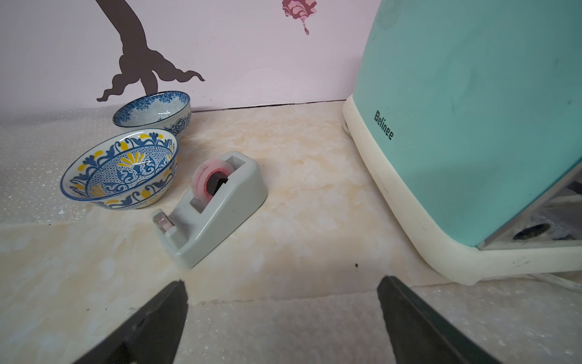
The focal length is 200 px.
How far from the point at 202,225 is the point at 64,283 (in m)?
0.15

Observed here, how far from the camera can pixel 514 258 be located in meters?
0.15

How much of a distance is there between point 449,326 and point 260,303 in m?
0.14

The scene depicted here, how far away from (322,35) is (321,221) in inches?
13.39

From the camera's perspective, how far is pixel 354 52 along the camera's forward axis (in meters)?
0.40

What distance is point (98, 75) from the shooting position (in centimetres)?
45.4

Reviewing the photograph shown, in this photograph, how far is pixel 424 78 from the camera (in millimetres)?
175

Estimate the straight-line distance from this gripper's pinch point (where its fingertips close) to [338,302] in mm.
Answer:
99

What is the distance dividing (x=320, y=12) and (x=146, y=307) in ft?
1.48

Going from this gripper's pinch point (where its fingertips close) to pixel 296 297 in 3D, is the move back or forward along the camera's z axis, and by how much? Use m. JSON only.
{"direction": "forward", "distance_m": 0.080}

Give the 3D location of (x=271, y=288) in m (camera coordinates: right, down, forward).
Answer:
(-0.012, 0.093, 0.182)

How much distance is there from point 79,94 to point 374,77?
25.16 inches

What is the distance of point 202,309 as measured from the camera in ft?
0.57

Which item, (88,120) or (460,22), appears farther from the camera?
(88,120)

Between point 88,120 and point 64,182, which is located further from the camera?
point 88,120

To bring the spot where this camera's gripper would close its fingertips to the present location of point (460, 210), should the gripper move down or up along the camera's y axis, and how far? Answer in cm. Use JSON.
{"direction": "up", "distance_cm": 2.8}

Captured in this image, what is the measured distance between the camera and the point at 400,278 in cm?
17.8

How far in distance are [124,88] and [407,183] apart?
592mm

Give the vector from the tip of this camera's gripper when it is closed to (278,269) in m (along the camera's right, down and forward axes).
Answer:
(-0.006, 0.031, 0.098)

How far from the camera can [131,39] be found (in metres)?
0.41

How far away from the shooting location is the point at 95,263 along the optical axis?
0.695 feet

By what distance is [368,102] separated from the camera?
0.27 meters

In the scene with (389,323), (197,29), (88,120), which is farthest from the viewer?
(88,120)

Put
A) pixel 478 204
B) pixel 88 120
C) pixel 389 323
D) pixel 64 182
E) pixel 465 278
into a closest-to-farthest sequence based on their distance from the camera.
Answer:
pixel 389 323 → pixel 478 204 → pixel 465 278 → pixel 64 182 → pixel 88 120

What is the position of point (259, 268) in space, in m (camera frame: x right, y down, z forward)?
(-0.024, 0.082, 0.195)

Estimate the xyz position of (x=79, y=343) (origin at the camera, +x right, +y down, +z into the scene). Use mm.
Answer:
(-165, 125, 164)

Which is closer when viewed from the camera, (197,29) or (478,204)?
(478,204)
